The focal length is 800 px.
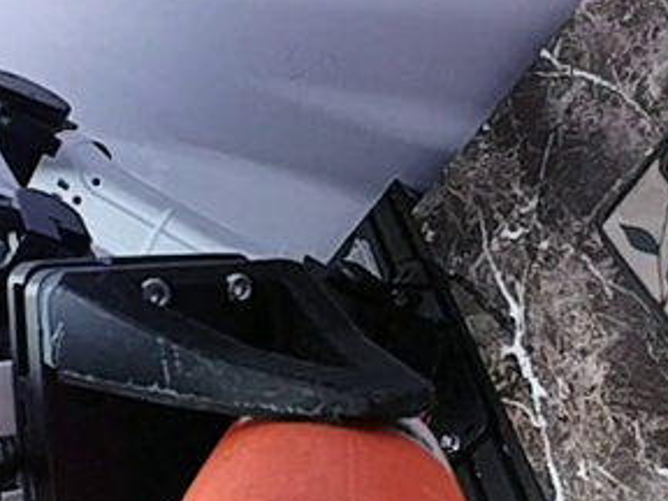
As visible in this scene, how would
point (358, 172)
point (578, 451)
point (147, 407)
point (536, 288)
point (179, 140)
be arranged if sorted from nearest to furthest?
point (147, 407) → point (578, 451) → point (536, 288) → point (179, 140) → point (358, 172)

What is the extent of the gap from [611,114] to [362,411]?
19.54 inches

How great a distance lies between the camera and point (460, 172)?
2.288 feet

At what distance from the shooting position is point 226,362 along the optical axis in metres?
0.137

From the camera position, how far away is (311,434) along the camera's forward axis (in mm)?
123

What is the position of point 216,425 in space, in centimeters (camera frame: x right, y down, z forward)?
(-2.8, 4.1, 18.3)

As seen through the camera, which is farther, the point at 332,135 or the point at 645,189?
the point at 332,135

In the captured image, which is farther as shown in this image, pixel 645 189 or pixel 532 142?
pixel 532 142

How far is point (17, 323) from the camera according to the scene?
0.177 m

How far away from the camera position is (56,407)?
16.1 cm

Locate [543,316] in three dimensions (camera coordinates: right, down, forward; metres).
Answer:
(0.148, 0.046, 0.546)

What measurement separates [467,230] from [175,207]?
0.255m

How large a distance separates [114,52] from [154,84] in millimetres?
46

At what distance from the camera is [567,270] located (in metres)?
0.544

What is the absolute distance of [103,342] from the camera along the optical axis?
0.491 feet

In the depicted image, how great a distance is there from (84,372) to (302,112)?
1.905 feet

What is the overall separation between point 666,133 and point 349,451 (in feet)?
1.478

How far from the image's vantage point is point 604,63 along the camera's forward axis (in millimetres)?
593

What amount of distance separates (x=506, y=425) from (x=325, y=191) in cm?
31.5

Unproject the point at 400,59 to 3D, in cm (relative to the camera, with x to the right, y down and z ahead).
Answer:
(5.9, -17.1, 69.5)

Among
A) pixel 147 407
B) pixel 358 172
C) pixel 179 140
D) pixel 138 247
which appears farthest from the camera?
pixel 358 172

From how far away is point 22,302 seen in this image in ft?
0.579

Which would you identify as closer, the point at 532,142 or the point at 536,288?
the point at 536,288
